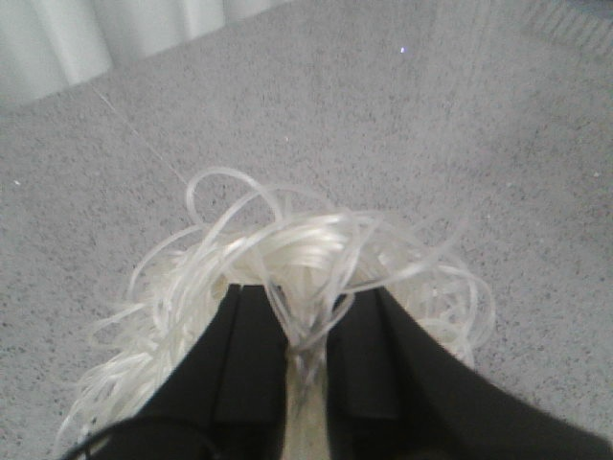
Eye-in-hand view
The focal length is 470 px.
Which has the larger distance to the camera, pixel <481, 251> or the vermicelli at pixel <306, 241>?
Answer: pixel <481, 251>
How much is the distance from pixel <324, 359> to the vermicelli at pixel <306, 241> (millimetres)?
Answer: 34
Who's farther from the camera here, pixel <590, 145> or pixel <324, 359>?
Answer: pixel <590, 145>
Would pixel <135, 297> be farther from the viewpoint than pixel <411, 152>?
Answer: No
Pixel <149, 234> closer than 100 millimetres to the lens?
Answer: No
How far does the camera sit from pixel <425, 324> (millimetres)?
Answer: 159
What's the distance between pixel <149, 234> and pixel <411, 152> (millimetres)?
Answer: 210
